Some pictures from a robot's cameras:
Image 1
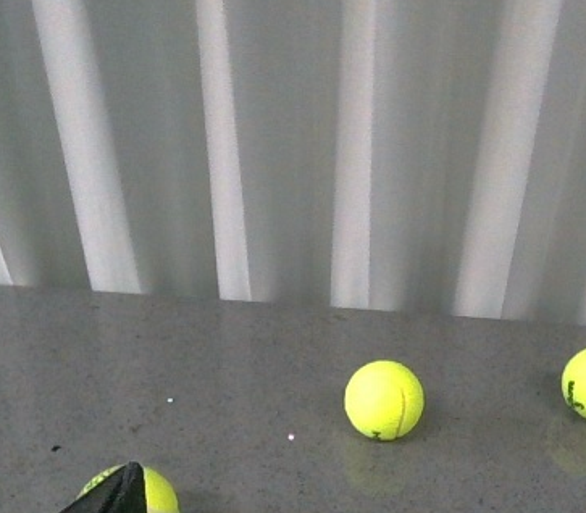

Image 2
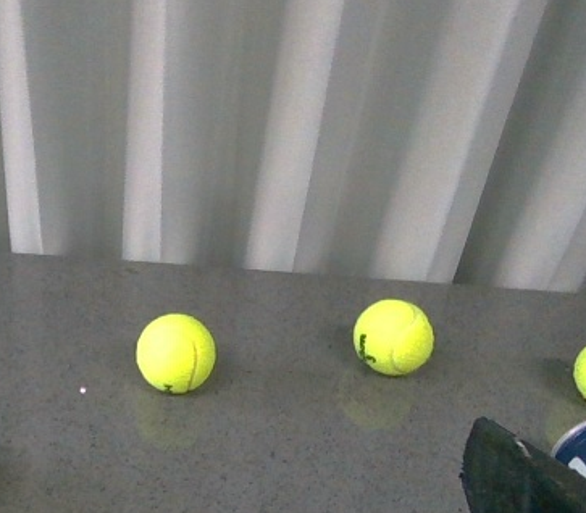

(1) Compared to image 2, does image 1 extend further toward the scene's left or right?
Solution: Left.
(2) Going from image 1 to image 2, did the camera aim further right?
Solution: Yes.
